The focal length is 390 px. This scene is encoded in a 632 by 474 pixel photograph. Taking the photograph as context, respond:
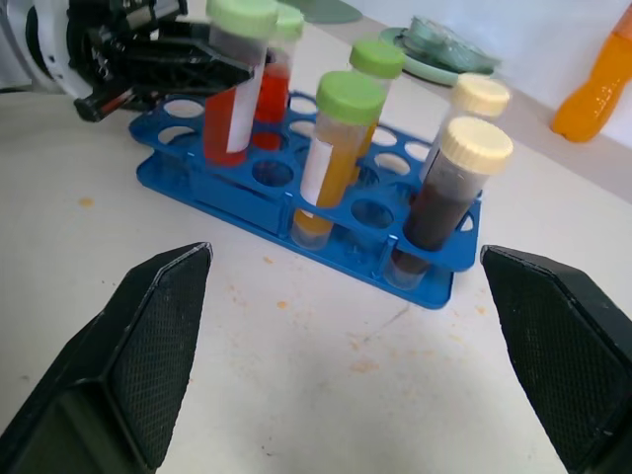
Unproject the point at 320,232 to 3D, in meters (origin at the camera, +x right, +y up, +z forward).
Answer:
(0.006, 0.002, 0.262)

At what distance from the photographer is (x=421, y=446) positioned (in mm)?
201

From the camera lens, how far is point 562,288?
0.072m

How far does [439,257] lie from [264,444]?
0.470ft

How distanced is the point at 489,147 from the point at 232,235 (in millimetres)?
172

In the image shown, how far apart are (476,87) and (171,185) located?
21.8 cm

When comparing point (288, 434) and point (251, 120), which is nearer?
point (288, 434)

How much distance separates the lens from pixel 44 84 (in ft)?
0.787

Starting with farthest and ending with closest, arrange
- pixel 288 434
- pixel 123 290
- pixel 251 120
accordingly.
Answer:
pixel 251 120 > pixel 288 434 > pixel 123 290

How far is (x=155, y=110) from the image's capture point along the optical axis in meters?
0.281

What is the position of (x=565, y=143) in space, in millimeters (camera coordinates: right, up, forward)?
(351, 128, 535)

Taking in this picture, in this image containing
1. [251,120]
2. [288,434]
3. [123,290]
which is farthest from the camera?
[251,120]

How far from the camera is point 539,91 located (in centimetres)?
62.6

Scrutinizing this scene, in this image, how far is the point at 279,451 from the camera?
186 mm

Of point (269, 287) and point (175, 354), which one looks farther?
point (269, 287)

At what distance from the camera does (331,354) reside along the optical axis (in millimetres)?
229

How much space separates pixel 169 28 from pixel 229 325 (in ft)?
0.590

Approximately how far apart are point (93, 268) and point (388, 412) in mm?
190

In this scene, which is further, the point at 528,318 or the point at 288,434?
the point at 288,434

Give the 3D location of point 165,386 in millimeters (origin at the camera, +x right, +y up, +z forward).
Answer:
(-27, -28, 71)

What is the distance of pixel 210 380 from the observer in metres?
0.202

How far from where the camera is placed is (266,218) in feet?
0.866

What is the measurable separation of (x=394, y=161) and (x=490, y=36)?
1.565 ft
